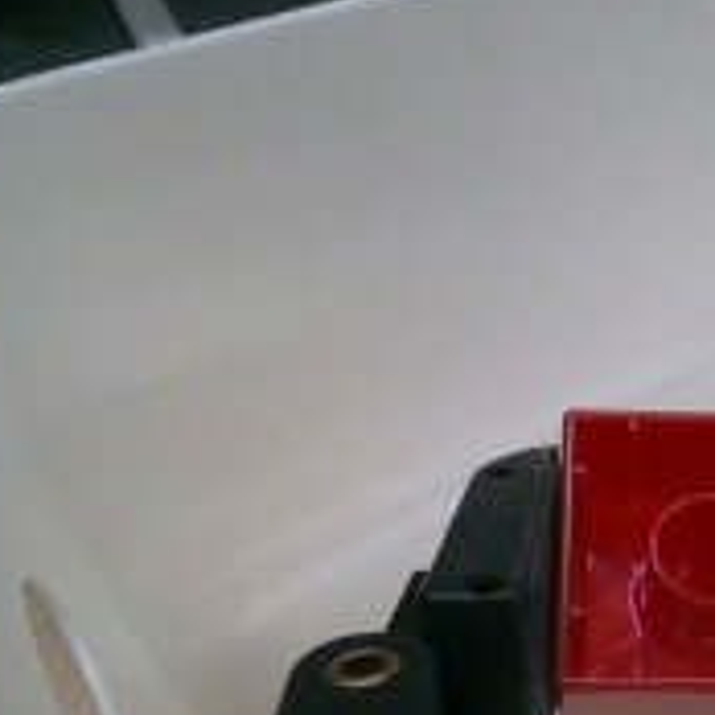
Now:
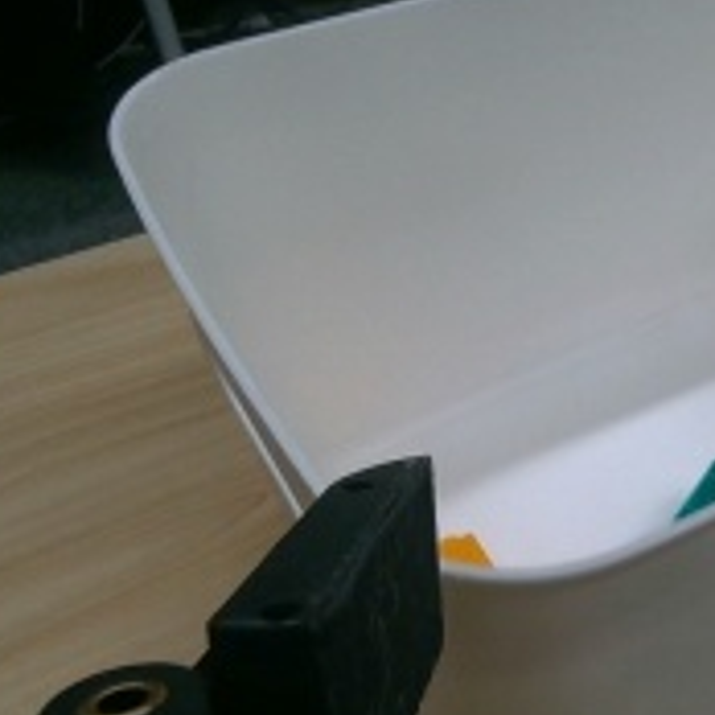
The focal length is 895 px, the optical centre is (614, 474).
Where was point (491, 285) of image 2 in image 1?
[478, 369]
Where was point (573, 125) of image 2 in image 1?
[610, 167]
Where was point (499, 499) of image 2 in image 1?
hidden
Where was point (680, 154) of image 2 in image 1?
out of view
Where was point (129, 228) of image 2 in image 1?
hidden
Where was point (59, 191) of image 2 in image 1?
out of view
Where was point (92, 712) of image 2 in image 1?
on the gripper
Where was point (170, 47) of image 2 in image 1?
out of view
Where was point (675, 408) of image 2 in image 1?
hidden
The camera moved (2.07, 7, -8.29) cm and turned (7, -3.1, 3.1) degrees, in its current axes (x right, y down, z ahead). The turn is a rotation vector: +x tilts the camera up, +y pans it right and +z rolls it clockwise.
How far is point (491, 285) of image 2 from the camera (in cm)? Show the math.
Same point in image 1: (478, 369)
Lens distortion: small
With the camera's turn undone = (478, 369) rotated by (-7, 3.1, -3.1) degrees = (525, 485)
Parallax in y = 485 - 285 = 200 px
Pixels from centre = 485 - 474 = 11 px
Depth = (focal length * move down - pixels from centre * move ahead) / parallax = (895 * 7 - 11 * (-8.29)) / 200 = (6265 - (-91.19)) / 200 = 6356.19 / 200 = 31.8 cm
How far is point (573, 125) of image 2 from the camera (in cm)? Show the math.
Same point in image 1: (610, 167)
Lens distortion: small
With the camera's turn undone = (610, 167) rotated by (-7, 3.1, -3.1) degrees = (645, 284)
Parallax in y = 284 - 125 = 159 px
Pixels from centre = 284 - 474 = -190 px
Depth = (focal length * move down - pixels from centre * move ahead) / parallax = (895 * 7 - (-190) * (-8.29)) / 159 = (6265 - 1575.1) / 159 = 4689.9 / 159 = 29.5 cm
